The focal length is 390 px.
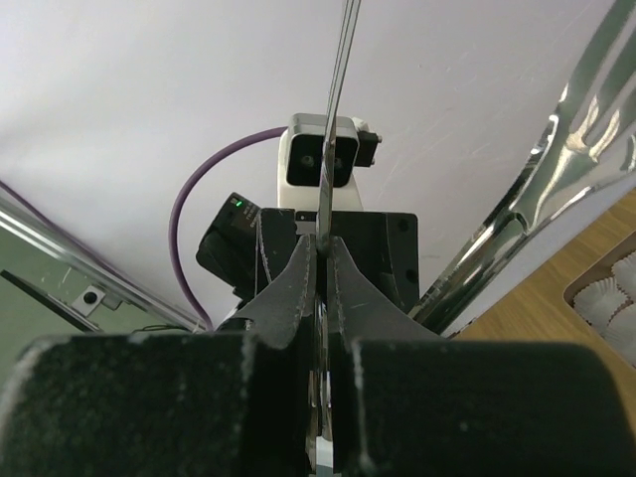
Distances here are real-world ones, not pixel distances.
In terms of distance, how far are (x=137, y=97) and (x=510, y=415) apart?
2.264ft

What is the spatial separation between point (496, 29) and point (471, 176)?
21.9 centimetres

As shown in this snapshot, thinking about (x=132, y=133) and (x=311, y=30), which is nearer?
(x=311, y=30)

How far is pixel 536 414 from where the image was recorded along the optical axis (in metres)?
0.030

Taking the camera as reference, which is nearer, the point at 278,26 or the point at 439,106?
the point at 278,26

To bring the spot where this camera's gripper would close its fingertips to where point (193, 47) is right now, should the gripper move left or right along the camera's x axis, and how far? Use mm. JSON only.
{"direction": "left", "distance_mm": 192}

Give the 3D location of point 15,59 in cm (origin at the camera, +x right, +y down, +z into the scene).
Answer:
(-45.1, -26.7, 56.6)

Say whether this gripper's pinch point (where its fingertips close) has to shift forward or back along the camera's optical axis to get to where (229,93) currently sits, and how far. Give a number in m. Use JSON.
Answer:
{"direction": "forward", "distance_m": 0.453}

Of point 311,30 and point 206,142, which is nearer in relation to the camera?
point 311,30

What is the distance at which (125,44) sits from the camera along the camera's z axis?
571 mm

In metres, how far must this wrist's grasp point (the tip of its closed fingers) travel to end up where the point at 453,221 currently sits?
0.583

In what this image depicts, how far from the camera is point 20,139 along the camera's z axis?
63.3cm

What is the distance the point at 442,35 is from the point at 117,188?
1.890 ft

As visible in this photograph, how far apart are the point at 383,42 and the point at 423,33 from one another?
2.39 inches

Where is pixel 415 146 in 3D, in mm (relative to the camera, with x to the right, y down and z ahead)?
(151, -153, 629)

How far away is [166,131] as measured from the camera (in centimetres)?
62.5

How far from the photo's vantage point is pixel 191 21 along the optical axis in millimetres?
561

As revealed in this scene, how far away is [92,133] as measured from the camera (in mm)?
627

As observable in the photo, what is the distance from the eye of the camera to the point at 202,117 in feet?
2.020

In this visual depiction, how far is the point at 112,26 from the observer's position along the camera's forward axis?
0.559 meters

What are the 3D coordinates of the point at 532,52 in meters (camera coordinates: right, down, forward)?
(0.310, -0.279, 0.568)

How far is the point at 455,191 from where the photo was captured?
0.659 meters

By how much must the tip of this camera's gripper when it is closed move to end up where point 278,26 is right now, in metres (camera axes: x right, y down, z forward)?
(-0.063, -0.329, 0.412)

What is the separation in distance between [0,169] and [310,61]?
1.831 ft

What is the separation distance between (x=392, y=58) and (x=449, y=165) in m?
0.194
